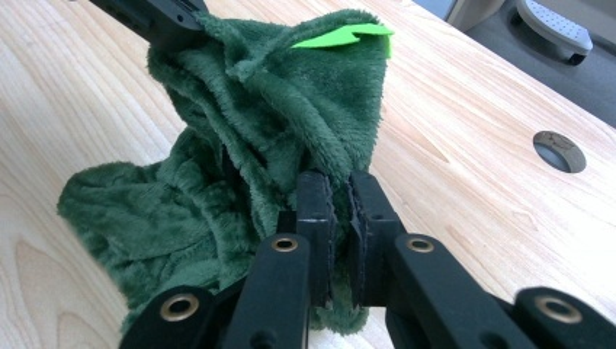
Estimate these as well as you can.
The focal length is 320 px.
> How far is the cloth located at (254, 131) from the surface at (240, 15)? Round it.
I'd say 11 inches.
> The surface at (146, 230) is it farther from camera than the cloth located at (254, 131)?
yes
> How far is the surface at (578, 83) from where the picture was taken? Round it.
50 inches, roughly.
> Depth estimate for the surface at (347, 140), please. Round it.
Roughly 4 inches.
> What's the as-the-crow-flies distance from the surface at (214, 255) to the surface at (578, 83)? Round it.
About 65 inches, straight-line.
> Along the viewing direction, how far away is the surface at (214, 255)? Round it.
About 7 inches from the camera.
